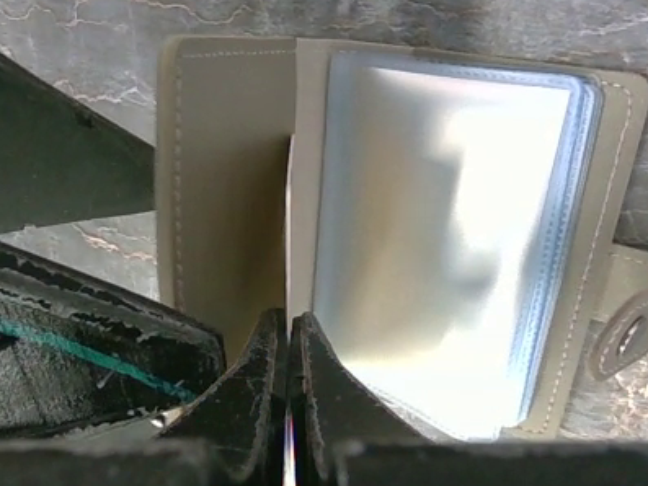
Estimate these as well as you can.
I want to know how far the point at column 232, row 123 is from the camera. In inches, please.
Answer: Approx. 5.2 inches.
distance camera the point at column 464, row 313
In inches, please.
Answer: Approx. 7.2 inches.
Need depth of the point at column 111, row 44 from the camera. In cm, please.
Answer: Approx. 21.8 centimeters.
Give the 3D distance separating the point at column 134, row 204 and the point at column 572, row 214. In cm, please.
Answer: Approx. 11.4 centimeters.
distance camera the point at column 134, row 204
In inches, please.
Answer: Approx. 6.6 inches.
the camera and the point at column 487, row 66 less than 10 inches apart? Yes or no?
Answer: Yes.
